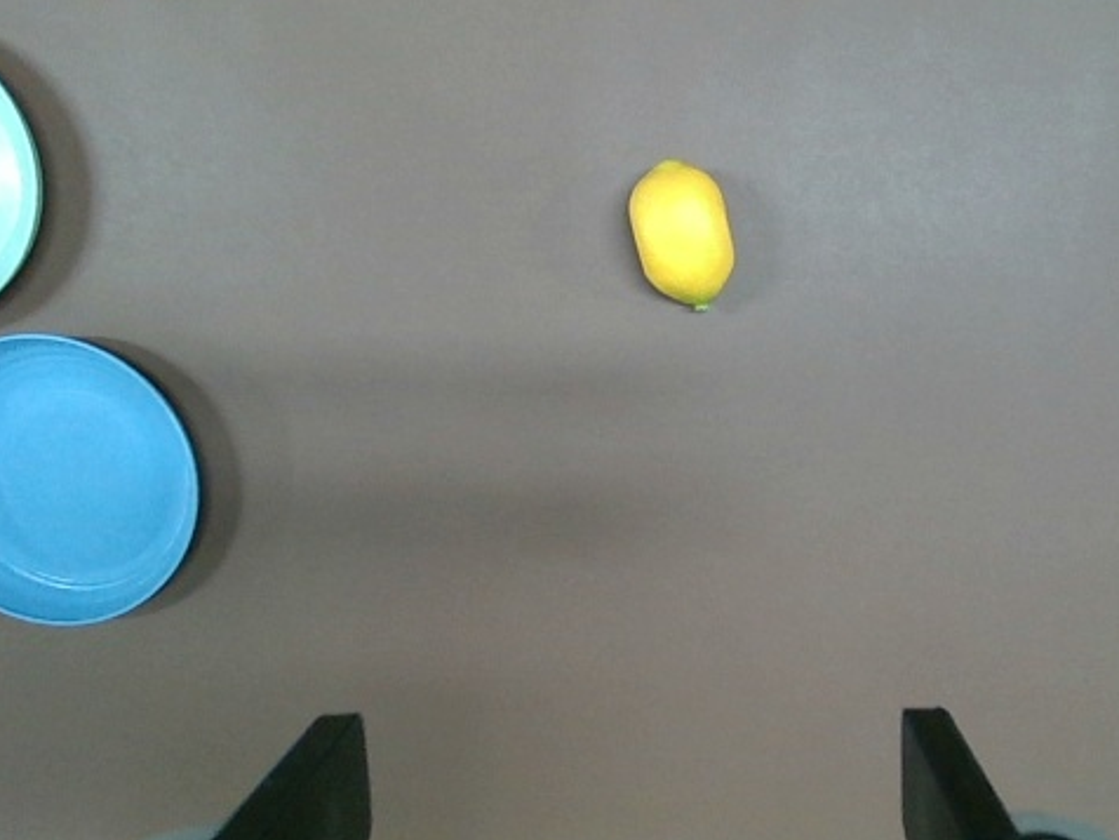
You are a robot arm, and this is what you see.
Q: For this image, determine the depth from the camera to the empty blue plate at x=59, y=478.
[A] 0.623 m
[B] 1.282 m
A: A
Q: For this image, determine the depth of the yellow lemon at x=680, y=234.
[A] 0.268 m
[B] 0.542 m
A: B
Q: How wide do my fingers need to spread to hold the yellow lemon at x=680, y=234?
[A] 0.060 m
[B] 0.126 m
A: A
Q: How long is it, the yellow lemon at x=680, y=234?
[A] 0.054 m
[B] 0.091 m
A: B
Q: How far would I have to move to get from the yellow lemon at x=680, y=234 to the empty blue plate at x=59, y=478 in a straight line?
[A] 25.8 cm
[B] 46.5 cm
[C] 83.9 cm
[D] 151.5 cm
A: B
